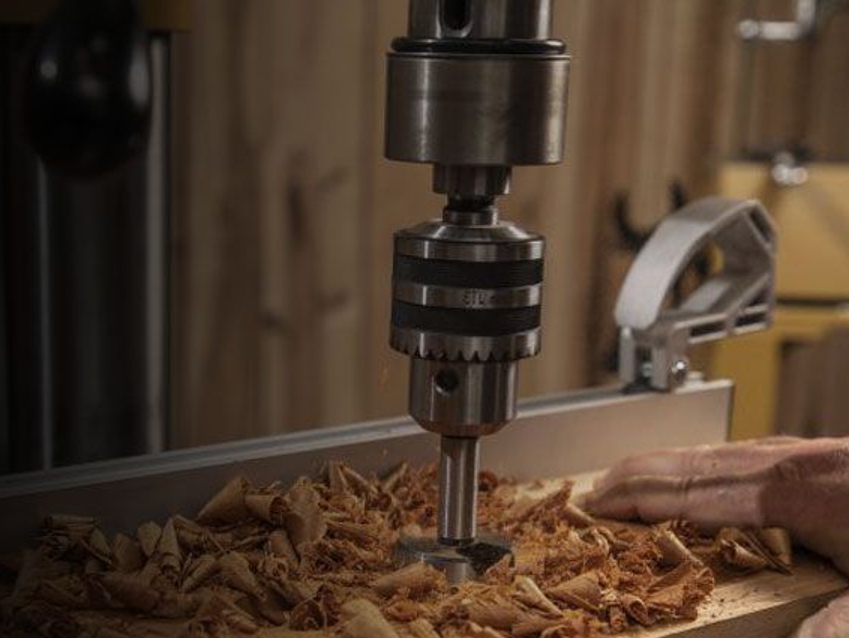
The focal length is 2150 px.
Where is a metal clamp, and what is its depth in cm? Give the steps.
Pixel: (707, 302)
Opposite edges: (623, 380), (761, 206)
Apparent size = √((761 - 623)² + (380 - 206)²) = 222 px
Actual size ≈ 11.5 cm
Distance from the camera = focal length · actual size / apparent size = 2150 · 11.5 / 222 = 111.4 cm
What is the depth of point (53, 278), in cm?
102.3
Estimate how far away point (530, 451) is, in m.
1.073
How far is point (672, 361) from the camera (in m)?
1.109
